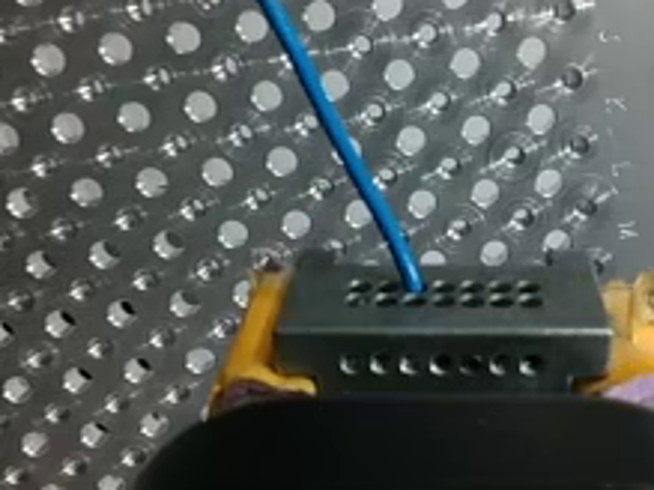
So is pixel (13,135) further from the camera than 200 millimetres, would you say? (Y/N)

Y.

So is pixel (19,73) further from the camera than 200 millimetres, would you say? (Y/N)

Y.

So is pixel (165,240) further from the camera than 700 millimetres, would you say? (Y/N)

N.

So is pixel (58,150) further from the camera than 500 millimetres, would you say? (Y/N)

N.

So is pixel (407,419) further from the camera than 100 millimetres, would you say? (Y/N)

N.

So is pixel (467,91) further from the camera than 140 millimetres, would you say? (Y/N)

Y.

